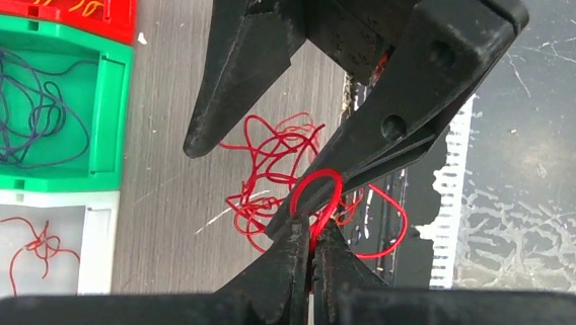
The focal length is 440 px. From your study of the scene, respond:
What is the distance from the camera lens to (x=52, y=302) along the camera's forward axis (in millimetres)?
36

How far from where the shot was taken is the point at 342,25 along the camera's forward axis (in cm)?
17.1

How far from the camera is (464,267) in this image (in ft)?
1.50

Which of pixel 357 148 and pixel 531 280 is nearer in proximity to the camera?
pixel 357 148

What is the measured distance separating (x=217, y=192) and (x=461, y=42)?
342mm

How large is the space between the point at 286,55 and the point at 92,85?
0.848 ft

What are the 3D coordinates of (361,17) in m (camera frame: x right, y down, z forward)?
(0.026, -0.052, 0.155)

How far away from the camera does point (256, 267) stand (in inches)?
3.82

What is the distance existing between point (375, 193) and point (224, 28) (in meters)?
0.31

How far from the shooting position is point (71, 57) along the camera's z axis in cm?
39.0

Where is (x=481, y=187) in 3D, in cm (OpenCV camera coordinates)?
(20.7, 2.7, 45.6)

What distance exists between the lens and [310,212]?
174mm

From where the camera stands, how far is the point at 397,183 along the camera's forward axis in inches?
17.47

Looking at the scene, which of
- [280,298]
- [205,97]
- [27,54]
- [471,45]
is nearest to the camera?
[280,298]

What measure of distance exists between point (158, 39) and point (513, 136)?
0.37 meters

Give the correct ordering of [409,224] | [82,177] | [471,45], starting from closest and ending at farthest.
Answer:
[471,45] < [82,177] < [409,224]

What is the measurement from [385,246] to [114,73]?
301 millimetres

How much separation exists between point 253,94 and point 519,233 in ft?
1.30

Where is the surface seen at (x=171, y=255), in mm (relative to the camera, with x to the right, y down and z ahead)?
(-108, 88, 418)

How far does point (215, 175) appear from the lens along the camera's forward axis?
41.9cm

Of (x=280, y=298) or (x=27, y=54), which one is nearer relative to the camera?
(x=280, y=298)

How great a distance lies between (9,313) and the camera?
0.116ft

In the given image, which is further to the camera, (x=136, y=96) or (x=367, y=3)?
(x=136, y=96)
